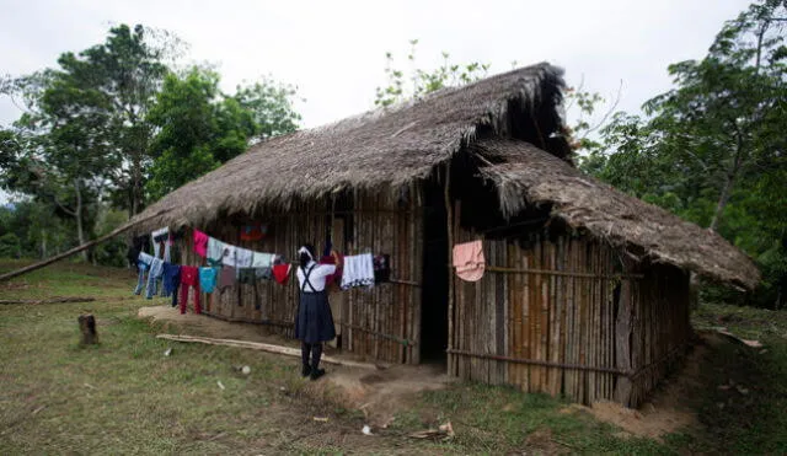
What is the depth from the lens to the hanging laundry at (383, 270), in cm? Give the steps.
Edges: (380, 253), (382, 283)
True size across the line of sight ≈ 39.4 cm
Apparent size = sqrt((382 - 380)^2 + (283 - 253)^2) = 30 px
Focal length ≈ 480 px
Depth = focal length * true size / apparent size = 480 * 39.4 / 30 = 630.4 cm
